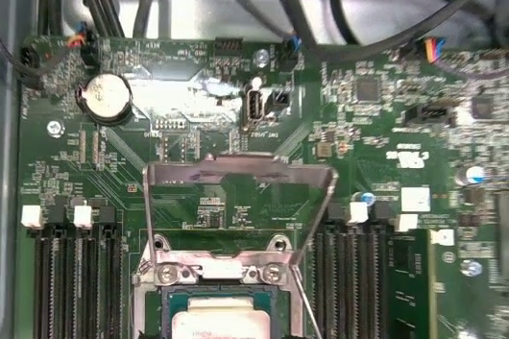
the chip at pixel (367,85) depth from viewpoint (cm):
18.2
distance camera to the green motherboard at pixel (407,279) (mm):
158
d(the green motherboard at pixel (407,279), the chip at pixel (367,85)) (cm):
9.2
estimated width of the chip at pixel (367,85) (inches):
0.5
